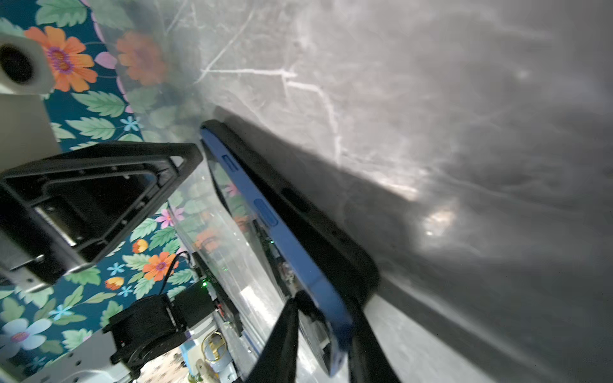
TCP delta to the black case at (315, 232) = Left by 0 centimeters, up by 3 centimeters, forward by 1 centimeter
